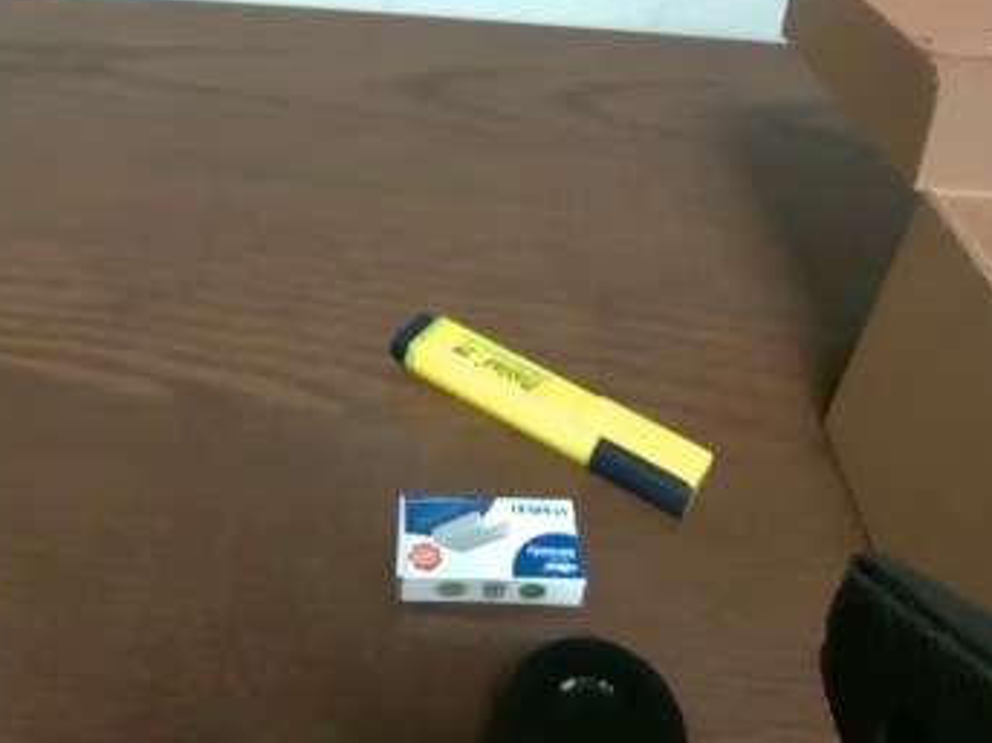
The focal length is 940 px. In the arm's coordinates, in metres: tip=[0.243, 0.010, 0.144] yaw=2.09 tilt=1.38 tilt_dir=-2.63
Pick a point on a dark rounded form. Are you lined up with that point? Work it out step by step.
Dark rounded form: at (582, 718)
Where the gripper would land if lowered vertically: below the image
Gap right in the image: about 0.054 m
Gap up in the image: about 0.061 m
Image right, in the arm's axes = (cos(yaw), sin(yaw)) = (cos(2.09), sin(2.09)) = (-0.496, 0.868)
Image up, in the arm's axes = (-sin(yaw), cos(yaw)) = (-0.868, -0.496)
Move = gap right * image right + gap up * image up = 0.054 * (-0.496, 0.868) + 0.061 * (-0.868, -0.496) = (-0.080, 0.017) m
New position = tip + move = (0.243, 0.010) + (-0.080, 0.017) = (0.163, 0.027) m
Length of the move = sqrt((-0.080)^2 + 0.017^2) = 0.082 m
Lined up (within 0.02 m)? 0.082 >= 0.02, so no
